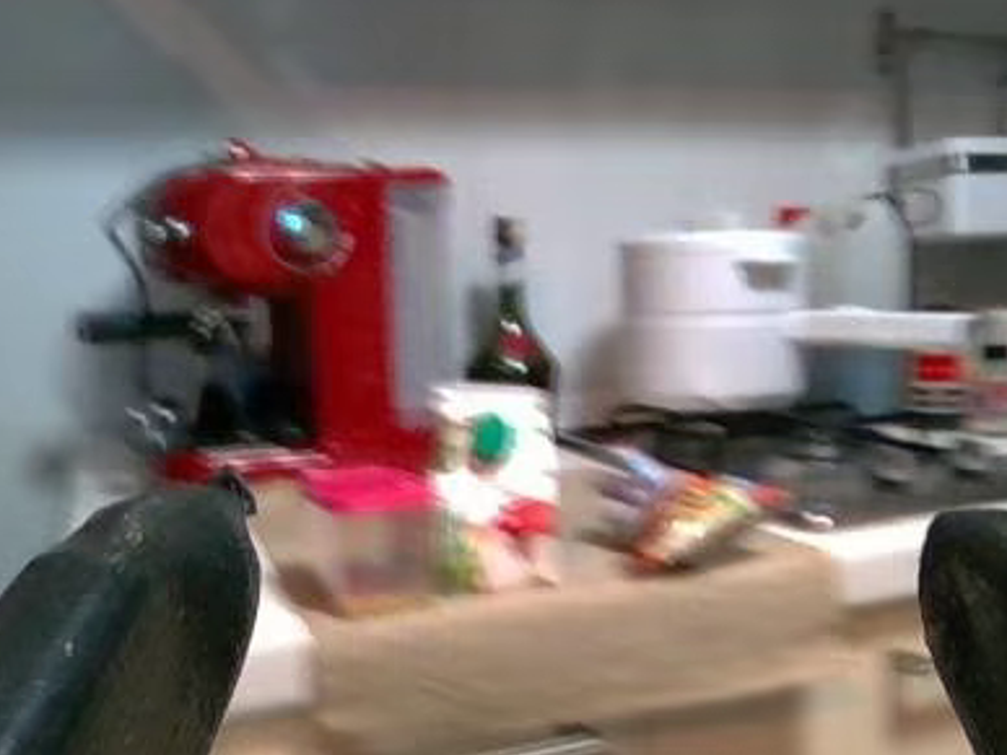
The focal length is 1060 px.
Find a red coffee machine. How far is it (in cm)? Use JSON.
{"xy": [317, 265], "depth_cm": 84.6}
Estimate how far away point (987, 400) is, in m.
1.063
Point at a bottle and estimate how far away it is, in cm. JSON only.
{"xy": [512, 356], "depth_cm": 102.9}
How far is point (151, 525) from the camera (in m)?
0.083
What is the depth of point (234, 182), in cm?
81.8
